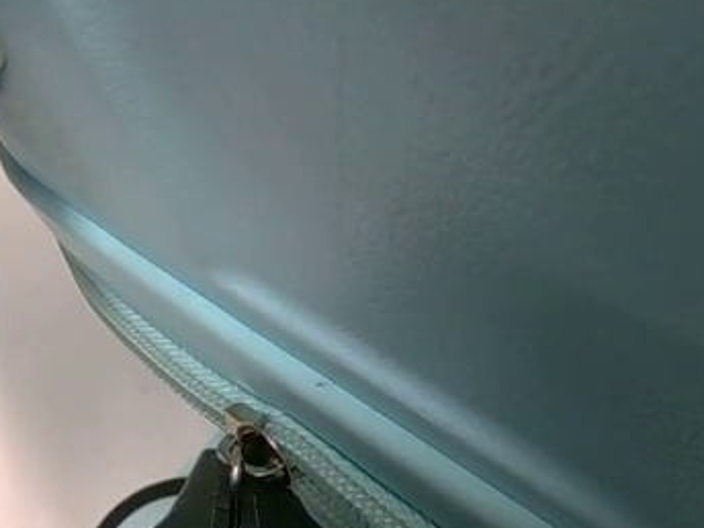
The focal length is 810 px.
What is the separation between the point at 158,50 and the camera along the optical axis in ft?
0.288

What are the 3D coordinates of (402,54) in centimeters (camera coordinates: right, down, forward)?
(0.4, -1.6, 6.6)

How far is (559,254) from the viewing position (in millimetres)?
68

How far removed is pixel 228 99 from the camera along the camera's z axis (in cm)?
8.6

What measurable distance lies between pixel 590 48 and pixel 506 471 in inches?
2.15

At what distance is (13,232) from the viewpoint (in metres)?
0.377

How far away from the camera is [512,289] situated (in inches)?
2.95

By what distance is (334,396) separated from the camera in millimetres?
111

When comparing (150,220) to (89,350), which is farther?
(89,350)

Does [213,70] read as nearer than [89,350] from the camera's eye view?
Yes

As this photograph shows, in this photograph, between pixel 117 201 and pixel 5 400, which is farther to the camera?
pixel 5 400

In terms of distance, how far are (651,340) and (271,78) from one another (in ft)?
0.134

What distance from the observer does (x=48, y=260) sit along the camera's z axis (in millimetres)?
355

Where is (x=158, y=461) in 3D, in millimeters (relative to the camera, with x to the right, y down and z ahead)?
(-67, 68, 268)

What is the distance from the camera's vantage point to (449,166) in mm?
70

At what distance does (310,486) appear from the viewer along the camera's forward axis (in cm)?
12.4

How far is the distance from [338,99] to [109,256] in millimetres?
81

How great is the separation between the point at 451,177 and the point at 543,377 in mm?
23

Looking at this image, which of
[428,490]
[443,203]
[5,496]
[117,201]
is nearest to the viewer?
[443,203]

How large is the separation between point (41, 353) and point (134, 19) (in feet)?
0.853

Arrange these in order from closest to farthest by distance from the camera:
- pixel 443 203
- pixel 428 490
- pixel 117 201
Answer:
pixel 443 203
pixel 428 490
pixel 117 201

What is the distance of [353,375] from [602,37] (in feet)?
0.202

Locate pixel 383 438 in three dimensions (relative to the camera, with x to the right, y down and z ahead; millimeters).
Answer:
(4, 23, 107)
